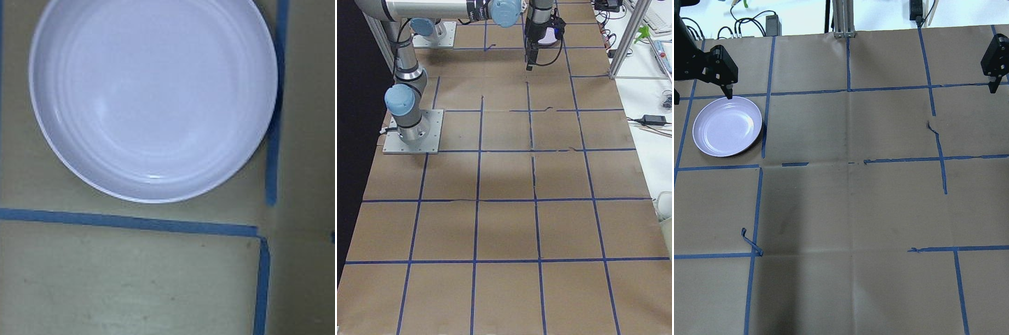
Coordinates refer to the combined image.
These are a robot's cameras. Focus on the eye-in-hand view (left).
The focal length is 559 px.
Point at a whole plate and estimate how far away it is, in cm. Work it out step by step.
Location: (154, 73)
Endpoints: (28, 75), (277, 75)
Apparent span = 277 − 28 = 249 px
Physical span ≈ 20.2 cm
Distance from the camera = focal length × physical span ÷ apparent span = 559 × 20.2 ÷ 249 = 45.3 cm
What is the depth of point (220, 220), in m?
0.484
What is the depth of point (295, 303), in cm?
49.1
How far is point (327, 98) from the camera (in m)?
0.472
